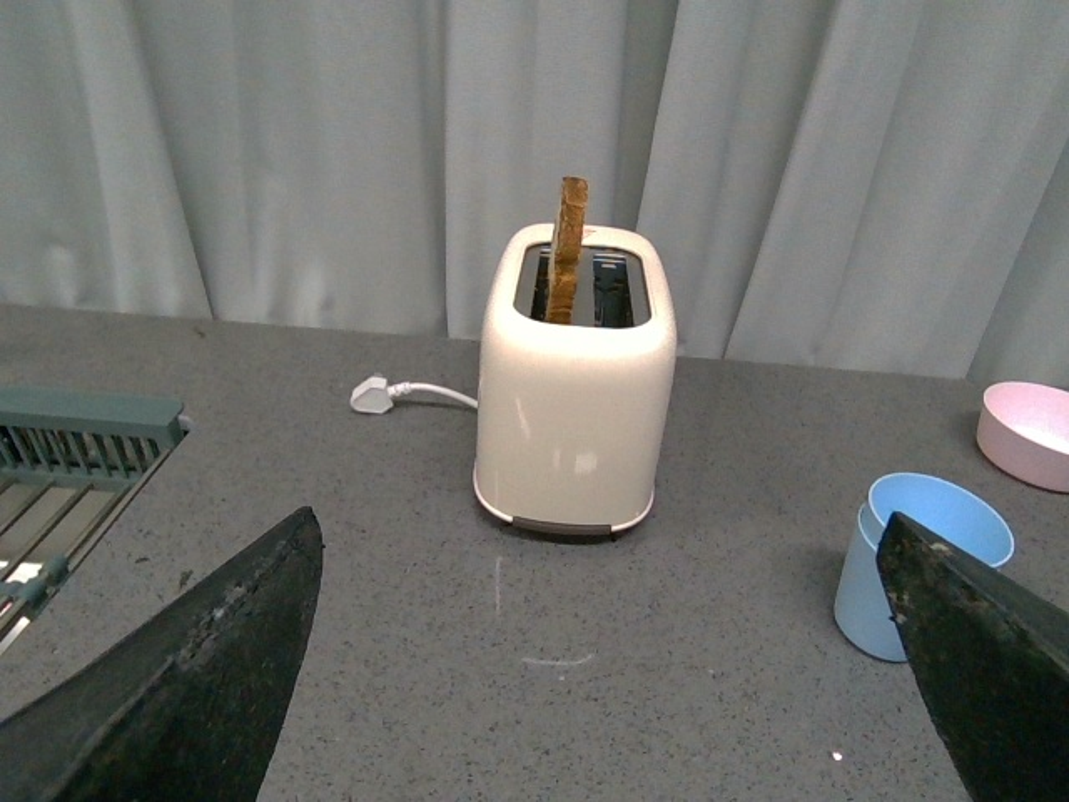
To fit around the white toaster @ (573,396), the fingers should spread 12.2 cm.
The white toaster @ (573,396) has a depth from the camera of 41.4 cm.
